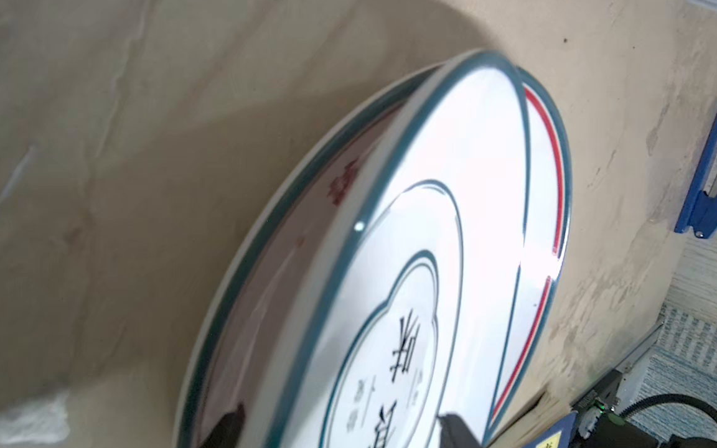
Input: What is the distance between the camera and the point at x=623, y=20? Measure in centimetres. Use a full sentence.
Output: The camera is separated from the point at x=623, y=20 by 24.2 cm.
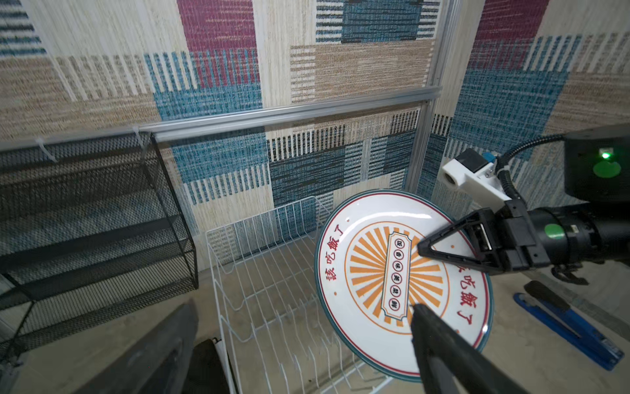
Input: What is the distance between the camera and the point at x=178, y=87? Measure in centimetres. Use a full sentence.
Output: The camera is separated from the point at x=178, y=87 by 43.9 cm.
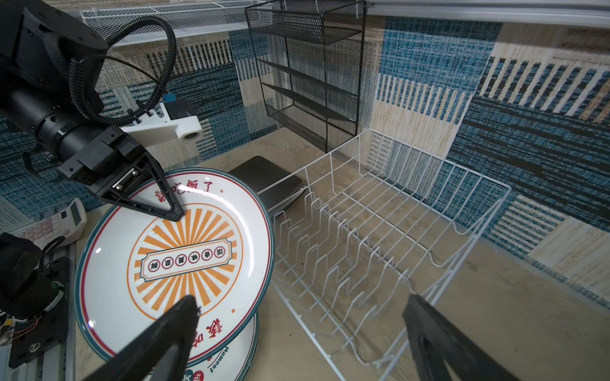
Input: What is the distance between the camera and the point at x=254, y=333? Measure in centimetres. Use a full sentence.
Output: The camera is separated from the point at x=254, y=333 by 33.3 cm.
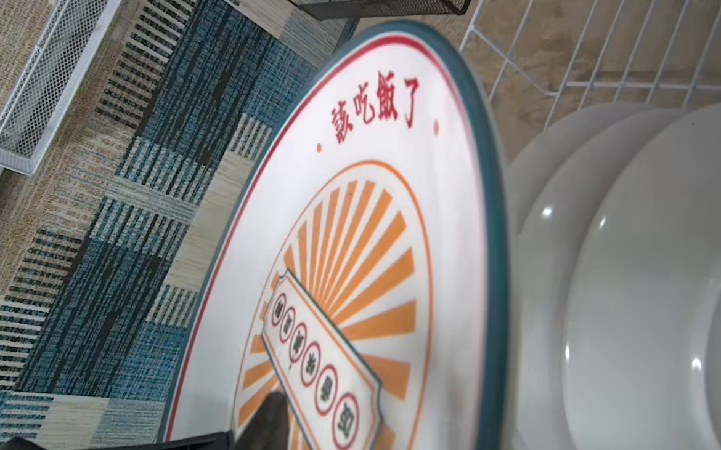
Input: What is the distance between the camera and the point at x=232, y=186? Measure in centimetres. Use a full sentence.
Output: The camera is separated from the point at x=232, y=186 by 77.9 cm.
